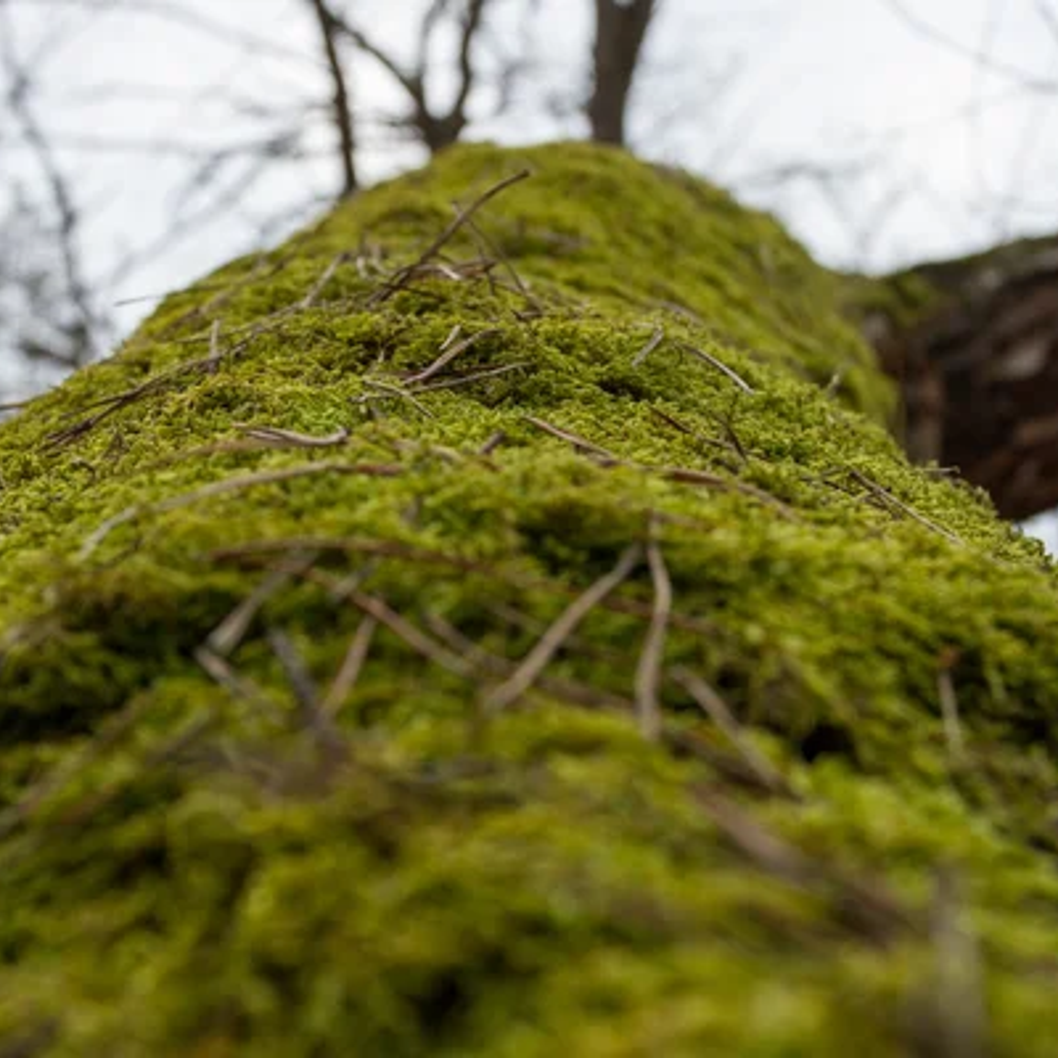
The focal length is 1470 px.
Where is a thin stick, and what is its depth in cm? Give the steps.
Location: (223, 490)
Edges: (78, 551), (398, 466)
Span in pixels = √((398 - 78)² + (551 - 466)²) = 331 px
Actual span ≈ 5.7 cm
Distance from the camera = focal length × actual span / span in pixels = 1470 × 5.7 / 331 = 25.3 cm
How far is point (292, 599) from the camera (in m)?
0.224
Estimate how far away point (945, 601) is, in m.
0.236
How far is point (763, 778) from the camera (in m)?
0.187
